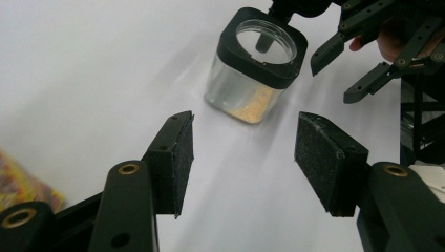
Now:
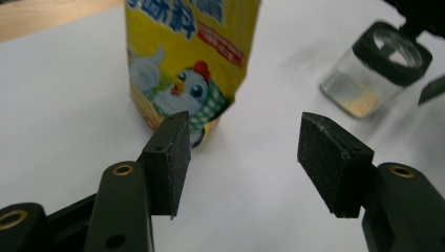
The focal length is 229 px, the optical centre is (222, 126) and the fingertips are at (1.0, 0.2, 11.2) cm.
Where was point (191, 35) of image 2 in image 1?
out of view
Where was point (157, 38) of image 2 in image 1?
out of view
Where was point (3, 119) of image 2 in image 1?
out of view
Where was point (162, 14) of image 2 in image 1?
out of view
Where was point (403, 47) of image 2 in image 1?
[278, 35]
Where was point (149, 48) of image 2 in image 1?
out of view
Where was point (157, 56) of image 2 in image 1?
out of view
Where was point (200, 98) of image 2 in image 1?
out of view
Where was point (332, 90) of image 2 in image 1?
[218, 100]
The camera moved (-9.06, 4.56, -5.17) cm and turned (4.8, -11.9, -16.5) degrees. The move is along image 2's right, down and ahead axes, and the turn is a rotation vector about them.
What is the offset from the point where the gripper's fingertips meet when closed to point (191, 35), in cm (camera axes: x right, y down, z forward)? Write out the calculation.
In image 1: out of view, so can't triangulate
Depth by eye ≈ 14.0 cm
Right of the camera = (x − centre x) × depth / focal length = (191 − 222) × 14.0 / 229 = -1.9 cm
Down from the camera = (y − centre y) × depth / focal length = (35 − 126) × 14.0 / 229 = -5.6 cm
Offset = (right, down, depth) − fingertips = (-1.9, -5.6, 14.0) − (1.0, 0.2, 11.2) = (-2.9, -5.8, 2.8) cm
Would closing now pinch that exact spot? no
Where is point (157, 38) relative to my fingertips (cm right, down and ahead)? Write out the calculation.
In image 1: out of view, so can't triangulate
Depth by eye ≈ 14.8 cm
Right of the camera = (x − centre x) × depth / focal length = (157 − 222) × 14.8 / 229 = -4.2 cm
Down from the camera = (y − centre y) × depth / focal length = (38 − 126) × 14.8 / 229 = -5.7 cm
Offset = (right, down, depth) − fingertips = (-4.2, -5.7, 14.8) − (1.0, 0.2, 11.2) = (-5.2, -5.9, 3.6) cm
Would closing now pinch that exact spot? no
